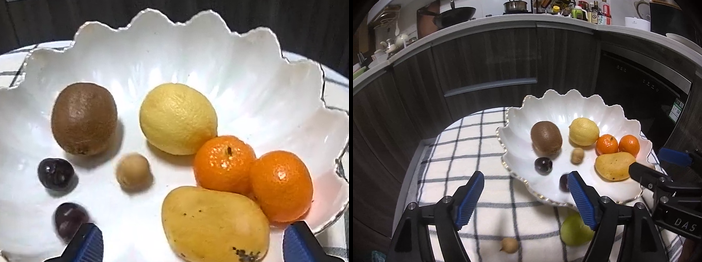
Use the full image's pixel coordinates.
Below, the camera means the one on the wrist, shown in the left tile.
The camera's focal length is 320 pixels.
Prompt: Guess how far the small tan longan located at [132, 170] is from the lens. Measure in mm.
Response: 220 mm.

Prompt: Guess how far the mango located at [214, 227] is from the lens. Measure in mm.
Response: 178 mm.

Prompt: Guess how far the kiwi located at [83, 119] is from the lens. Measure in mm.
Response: 233 mm.

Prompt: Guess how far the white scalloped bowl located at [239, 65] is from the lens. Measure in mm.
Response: 297 mm.

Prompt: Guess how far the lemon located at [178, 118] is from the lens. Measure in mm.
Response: 229 mm.

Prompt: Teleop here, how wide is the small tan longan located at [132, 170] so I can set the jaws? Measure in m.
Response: 0.026 m.

